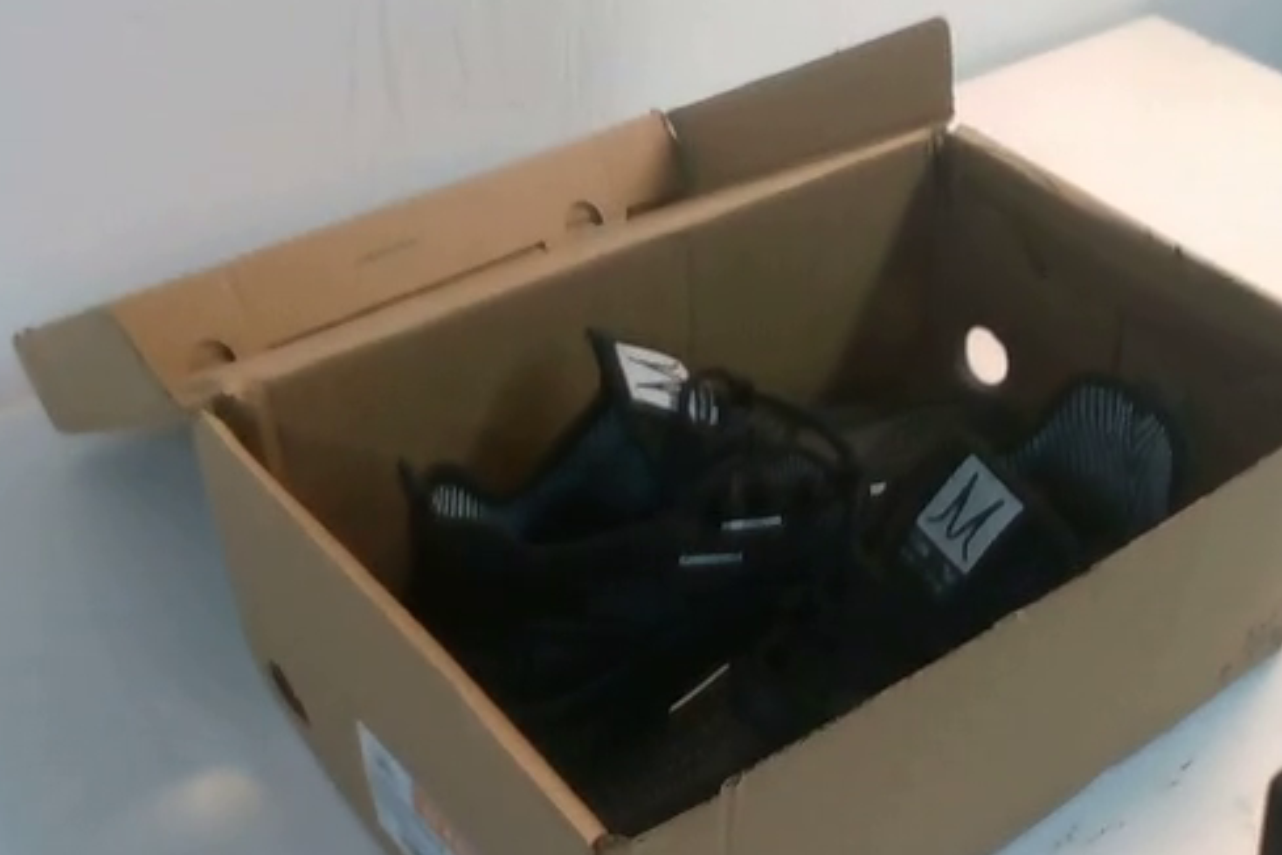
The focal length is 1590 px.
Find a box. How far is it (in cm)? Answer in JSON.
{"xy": [955, 764], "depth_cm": 45.8}
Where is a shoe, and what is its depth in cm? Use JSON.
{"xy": [1008, 489], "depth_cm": 47.6}
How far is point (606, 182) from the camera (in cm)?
77.3
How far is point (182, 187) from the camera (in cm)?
68.6
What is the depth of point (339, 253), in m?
0.707
